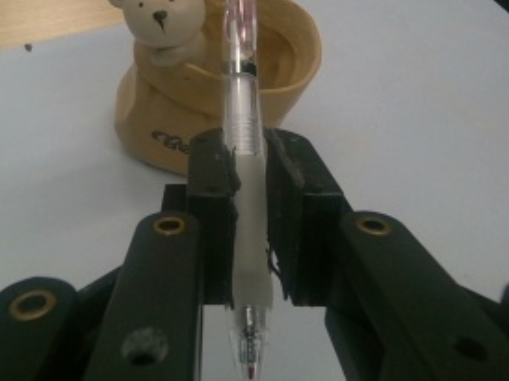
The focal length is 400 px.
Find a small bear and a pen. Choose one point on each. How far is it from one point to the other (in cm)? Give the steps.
Small bear: pixel (162, 0), depth ≈ 13.3 cm
Pen: pixel (244, 138), depth ≈ 10.3 cm
Difference in the image plane ≈ 5.3 cm
Depth difference = 13.3 - 10.3 = 3.0 cm
Total distance = √(difference in the image plane² + depth difference²) = √(5.3² + 3.0²) = 6.1 cm
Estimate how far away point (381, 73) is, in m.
0.293
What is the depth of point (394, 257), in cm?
6.6
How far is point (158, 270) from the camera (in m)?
0.063
